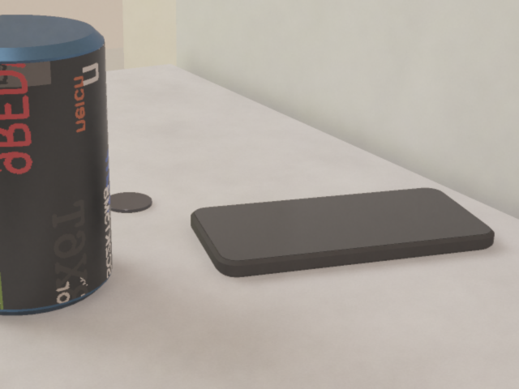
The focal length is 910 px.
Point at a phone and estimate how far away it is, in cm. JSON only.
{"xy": [336, 231], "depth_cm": 43.9}
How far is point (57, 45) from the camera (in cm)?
33.9
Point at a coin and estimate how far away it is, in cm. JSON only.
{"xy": [130, 202], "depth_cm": 48.3}
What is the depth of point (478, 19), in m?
0.496
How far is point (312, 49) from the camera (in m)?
0.628
